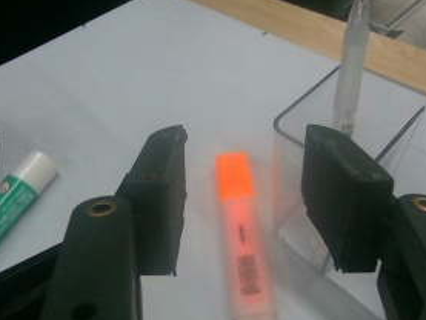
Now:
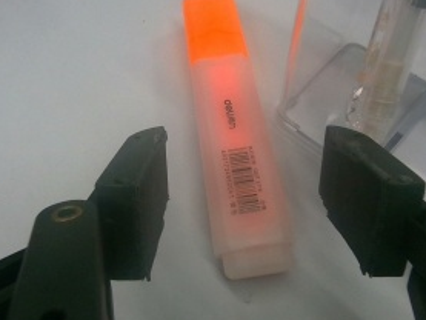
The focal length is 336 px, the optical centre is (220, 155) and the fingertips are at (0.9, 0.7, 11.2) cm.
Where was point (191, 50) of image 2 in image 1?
[220, 190]
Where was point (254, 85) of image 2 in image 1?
[257, 215]
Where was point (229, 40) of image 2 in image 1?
[243, 185]
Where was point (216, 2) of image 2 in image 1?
[236, 161]
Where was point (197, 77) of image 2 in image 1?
[224, 209]
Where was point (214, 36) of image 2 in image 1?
[234, 182]
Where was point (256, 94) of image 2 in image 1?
[258, 221]
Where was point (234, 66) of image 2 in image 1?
[246, 203]
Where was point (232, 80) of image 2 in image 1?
[244, 212]
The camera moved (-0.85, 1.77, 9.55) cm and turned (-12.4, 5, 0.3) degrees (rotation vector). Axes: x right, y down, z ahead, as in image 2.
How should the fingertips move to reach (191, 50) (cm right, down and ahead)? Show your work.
Match in image 1: (220, 190)
Lens distortion: small
With the camera's turn undone = (220, 190) rotated by (12.4, -5, -0.3) degrees = (190, 117)
Parallax in y = 117 - 50 = 67 px
Pixels from centre = 117 - 155 = -38 px
Depth = (focal length * move down - pixels from centre * move ahead) / parallax = (336 * 1.77 - (-38) * 9.55) / 67 = (594.72 - (-362.9)) / 67 = 957.62 / 67 = 14.3 cm
Right of the camera = (x - centre x) * depth / focal length = (191 - 220) * 14.3 / 336 = -1.2 cm
Down from the camera = (y - centre y) * depth / focal length = (50 - 155) * 14.3 / 336 = -4.5 cm
Offset = (right, down, depth) - fingertips = (-1.2, -4.5, 14.3) - (0.9, 0.7, 11.2) = (-2.1, -5.2, 3.1) cm
If I closed now, would that point be between the fingertips? no
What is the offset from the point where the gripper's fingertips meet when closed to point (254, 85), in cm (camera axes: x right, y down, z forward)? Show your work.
Match in image 1: (257, 215)
Lens distortion: small
With the camera's turn undone = (257, 215) rotated by (12.4, -5, -0.3) degrees = (227, 141)
Parallax in y = 141 - 85 = 56 px
Pixels from centre = 141 - 155 = -14 px
Depth = (focal length * move down - pixels from centre * move ahead) / parallax = (336 * 1.77 - (-14) * 9.55) / 56 = (594.72 - (-133.7)) / 56 = 728.42 / 56 = 13.0 cm
Right of the camera = (x - centre x) * depth / focal length = (254 - 220) * 13.0 / 336 = 1.3 cm
Down from the camera = (y - centre y) * depth / focal length = (85 - 155) * 13.0 / 336 = -2.7 cm
Offset = (right, down, depth) - fingertips = (1.3, -2.7, 13.0) - (0.9, 0.7, 11.2) = (0.4, -3.4, 1.8) cm
If I closed now, would that point be between the fingertips? no
